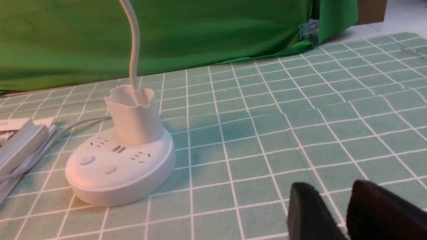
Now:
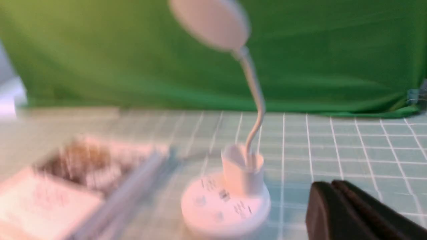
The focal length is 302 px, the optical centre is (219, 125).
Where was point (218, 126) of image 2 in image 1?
hidden
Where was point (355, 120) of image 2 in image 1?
[255, 62]
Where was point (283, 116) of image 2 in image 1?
[185, 71]
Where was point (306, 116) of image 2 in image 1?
[208, 68]
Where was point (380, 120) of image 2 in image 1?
[278, 59]
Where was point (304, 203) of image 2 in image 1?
[211, 140]
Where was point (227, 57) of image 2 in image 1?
[109, 12]
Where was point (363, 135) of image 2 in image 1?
[263, 73]
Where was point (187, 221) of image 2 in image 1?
[72, 183]
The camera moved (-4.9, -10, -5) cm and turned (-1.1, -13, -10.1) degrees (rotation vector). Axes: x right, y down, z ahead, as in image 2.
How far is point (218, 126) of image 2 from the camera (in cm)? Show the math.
In image 1: hidden, so can't triangulate
Estimated depth ≈ 67.2 cm
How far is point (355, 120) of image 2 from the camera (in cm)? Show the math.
In image 1: (255, 62)
Lens distortion: small
Corrected for the turn = (255, 62) rotated by (1.1, 13, 10.1) degrees = (340, 66)
Shift in y = 66 - 120 = -54 px
Pixels from centre = 66 - 125 = -59 px
Depth = (focal length × move down - pixels from centre × move ahead) / shift = (302 × (-10) - (-59) × (-5)) / (-54) = (-3020 - 295) / (-54) = -3315 / (-54) = 61.4 cm
